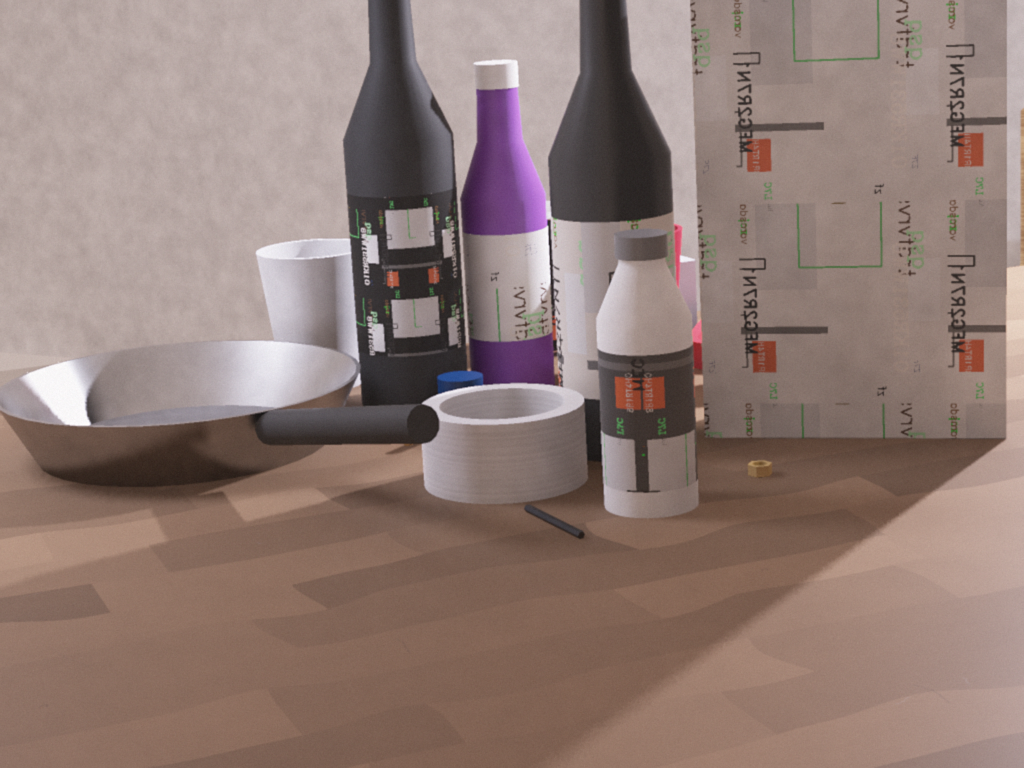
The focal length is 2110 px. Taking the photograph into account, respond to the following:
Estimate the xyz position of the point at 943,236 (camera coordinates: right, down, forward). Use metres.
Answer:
(0.263, -0.090, 1.287)

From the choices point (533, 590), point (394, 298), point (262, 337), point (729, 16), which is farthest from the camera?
point (262, 337)

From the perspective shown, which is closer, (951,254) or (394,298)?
(951,254)

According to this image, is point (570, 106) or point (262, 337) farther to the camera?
point (262, 337)

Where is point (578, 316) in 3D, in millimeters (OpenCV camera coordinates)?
(41, -41, 1293)

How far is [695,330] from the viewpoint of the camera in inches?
61.86

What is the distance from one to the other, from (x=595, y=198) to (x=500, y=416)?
0.149 m

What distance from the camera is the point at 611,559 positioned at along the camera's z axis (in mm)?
1122

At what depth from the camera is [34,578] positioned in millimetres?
1144

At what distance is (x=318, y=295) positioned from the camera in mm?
1501

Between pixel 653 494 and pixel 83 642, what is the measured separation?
331 mm

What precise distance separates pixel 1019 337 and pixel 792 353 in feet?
1.072

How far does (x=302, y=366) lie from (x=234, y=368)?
0.056 m

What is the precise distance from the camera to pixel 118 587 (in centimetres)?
112.1

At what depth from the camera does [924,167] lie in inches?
50.36

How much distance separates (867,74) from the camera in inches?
50.12

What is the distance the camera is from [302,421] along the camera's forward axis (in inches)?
49.22
